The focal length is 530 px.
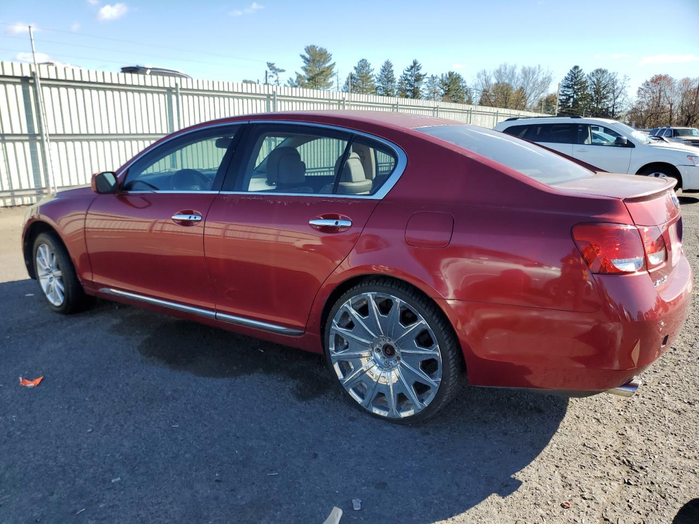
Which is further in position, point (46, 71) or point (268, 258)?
point (46, 71)

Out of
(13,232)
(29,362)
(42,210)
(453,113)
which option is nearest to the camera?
(29,362)

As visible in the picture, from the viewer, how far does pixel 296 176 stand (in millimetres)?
3275

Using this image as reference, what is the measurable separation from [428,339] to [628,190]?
4.07ft

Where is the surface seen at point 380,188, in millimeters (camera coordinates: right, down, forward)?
(171, -399, 2855)

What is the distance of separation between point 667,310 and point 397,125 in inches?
65.4

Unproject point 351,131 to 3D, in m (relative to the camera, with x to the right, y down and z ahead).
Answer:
(0.01, -0.76, 3.05)

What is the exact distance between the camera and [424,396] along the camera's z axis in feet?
9.30

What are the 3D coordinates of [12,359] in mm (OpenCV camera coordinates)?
(-2387, 691, 3727)

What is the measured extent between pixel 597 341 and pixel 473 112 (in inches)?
1048

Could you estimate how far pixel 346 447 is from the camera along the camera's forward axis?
8.95ft

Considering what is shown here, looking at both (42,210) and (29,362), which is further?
(42,210)

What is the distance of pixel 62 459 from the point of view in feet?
8.56

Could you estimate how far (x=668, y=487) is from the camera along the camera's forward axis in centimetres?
239

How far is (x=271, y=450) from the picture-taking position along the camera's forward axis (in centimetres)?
269

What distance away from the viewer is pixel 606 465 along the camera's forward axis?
8.43ft

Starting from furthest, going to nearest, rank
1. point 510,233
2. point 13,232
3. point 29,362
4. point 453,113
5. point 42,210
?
point 453,113 → point 13,232 → point 42,210 → point 29,362 → point 510,233

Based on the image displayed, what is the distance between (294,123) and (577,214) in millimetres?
1819

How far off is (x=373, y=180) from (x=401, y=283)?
60 cm

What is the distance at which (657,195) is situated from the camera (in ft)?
8.62

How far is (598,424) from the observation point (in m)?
2.93

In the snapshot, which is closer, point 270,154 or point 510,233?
point 510,233

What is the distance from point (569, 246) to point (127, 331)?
3.46 metres
